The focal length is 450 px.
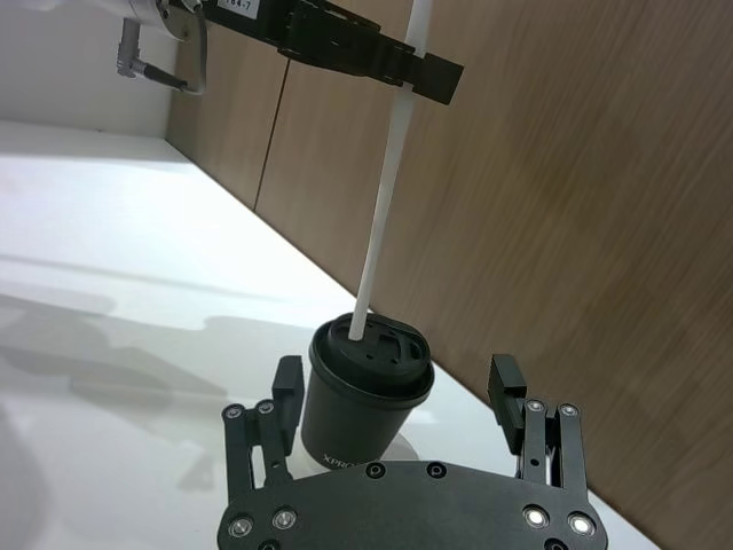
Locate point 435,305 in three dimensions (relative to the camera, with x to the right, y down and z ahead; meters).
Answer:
(0.076, 0.035, 0.513)

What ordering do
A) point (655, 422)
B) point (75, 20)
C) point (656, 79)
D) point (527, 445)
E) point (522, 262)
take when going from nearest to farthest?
point (527, 445) < point (656, 79) < point (655, 422) < point (522, 262) < point (75, 20)

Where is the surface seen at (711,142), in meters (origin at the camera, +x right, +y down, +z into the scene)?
(0.248, -0.096, 0.322)

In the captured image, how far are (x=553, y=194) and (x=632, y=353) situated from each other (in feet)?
0.502

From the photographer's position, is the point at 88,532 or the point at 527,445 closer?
the point at 527,445

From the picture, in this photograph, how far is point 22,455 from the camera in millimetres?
278

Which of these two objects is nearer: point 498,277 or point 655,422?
point 655,422

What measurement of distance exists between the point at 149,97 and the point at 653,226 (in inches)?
36.08

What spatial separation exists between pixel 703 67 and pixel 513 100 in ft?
0.479

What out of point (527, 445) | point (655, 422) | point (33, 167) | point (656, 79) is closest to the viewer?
point (527, 445)

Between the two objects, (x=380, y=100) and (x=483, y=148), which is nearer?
(x=483, y=148)

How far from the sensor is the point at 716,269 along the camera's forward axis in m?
0.330

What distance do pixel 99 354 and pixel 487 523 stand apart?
361 millimetres

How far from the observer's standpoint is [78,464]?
0.933 ft

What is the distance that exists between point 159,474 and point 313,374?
4.74 inches

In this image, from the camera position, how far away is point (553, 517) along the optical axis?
4.24 inches

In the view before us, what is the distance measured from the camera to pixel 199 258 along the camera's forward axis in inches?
21.67

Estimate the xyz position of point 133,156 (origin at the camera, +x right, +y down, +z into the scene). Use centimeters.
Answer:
(-40.8, -20.6, 77.6)

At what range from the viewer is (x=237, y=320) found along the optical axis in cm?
46.7

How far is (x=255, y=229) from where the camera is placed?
2.244 feet

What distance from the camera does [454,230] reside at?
484 mm

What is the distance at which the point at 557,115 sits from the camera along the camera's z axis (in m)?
0.396

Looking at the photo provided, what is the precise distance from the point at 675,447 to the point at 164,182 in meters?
0.738
